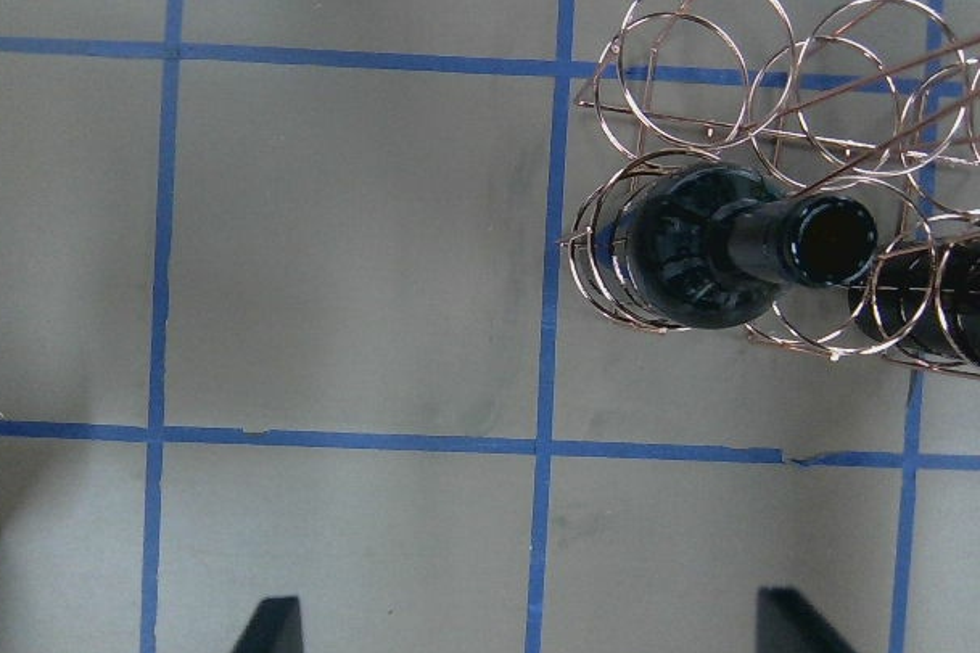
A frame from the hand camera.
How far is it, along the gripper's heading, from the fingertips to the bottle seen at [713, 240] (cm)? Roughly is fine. 13 cm
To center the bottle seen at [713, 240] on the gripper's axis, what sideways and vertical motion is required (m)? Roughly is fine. right 0.08 m; up 0.08 m
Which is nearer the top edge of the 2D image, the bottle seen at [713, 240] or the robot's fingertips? the bottle seen at [713, 240]
